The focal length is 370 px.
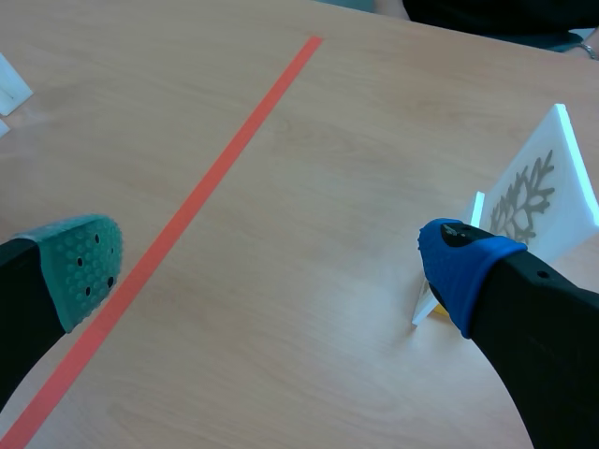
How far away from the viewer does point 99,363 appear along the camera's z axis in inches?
11.99

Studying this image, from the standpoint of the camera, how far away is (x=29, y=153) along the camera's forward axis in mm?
429

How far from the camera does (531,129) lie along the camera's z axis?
44.2cm

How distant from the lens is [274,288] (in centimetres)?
33.9

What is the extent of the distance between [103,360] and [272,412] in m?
0.150

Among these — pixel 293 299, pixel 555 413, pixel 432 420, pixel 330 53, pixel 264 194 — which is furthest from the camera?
pixel 330 53

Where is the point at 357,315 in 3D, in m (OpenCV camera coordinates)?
(0.046, 0.083, 0.325)

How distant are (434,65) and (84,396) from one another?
551 mm

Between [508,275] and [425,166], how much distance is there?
35.6 centimetres

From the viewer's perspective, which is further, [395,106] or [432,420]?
[395,106]

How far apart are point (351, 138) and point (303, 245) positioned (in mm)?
153

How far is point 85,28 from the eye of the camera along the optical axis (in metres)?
0.566

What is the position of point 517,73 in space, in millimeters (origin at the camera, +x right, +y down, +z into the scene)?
(292, -206, 498)

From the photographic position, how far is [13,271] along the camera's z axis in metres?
0.076

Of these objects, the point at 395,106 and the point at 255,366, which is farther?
the point at 395,106

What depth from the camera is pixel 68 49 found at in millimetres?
538

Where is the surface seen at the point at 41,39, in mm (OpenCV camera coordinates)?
(-404, -281, 553)

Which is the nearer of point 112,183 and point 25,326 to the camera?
point 25,326

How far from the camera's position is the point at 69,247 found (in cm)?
9.0

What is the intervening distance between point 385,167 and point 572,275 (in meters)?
0.210

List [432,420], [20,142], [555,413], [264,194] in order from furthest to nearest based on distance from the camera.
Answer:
[20,142] > [264,194] > [432,420] > [555,413]

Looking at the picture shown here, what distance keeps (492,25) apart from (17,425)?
2.729 feet

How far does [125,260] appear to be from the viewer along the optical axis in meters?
0.354
